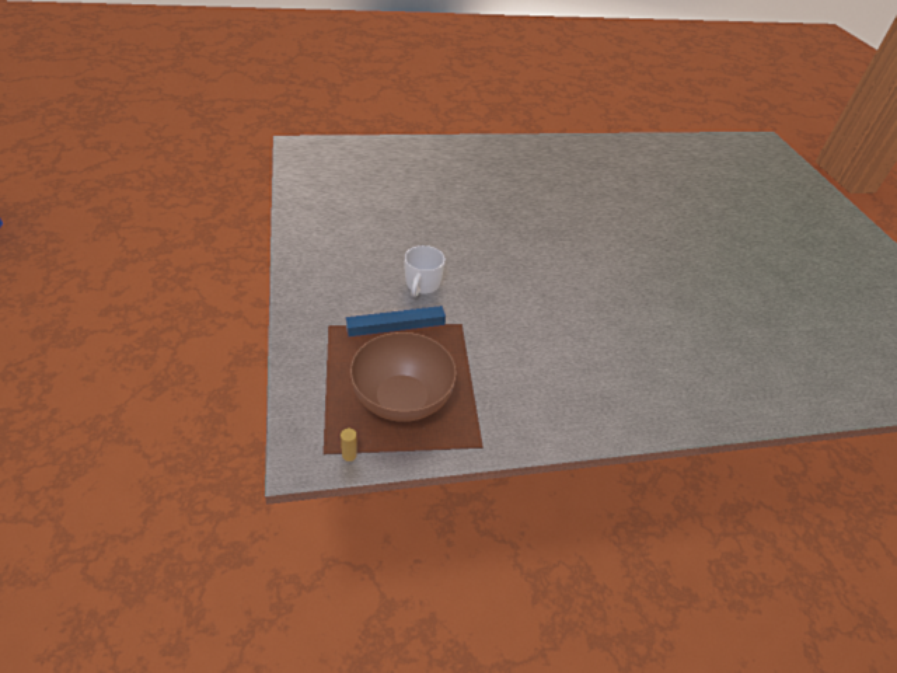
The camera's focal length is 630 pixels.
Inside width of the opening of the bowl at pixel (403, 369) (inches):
7
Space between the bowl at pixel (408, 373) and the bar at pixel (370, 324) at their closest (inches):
3
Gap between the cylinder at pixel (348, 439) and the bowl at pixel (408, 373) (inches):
2
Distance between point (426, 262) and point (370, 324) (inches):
9
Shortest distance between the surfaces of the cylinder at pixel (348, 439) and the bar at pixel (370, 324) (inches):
10
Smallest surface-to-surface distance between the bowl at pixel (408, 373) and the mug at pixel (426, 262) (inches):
6
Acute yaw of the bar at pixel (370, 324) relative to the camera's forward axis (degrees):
70
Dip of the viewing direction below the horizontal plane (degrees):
45
